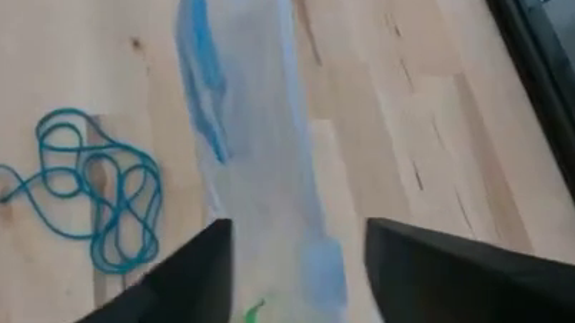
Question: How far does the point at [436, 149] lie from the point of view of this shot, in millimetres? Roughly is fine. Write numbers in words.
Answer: three hundred sixty-three millimetres

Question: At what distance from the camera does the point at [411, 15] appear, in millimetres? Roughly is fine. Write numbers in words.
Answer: four hundred eleven millimetres

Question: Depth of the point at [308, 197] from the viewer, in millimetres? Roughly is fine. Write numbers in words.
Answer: three hundred twenty-one millimetres

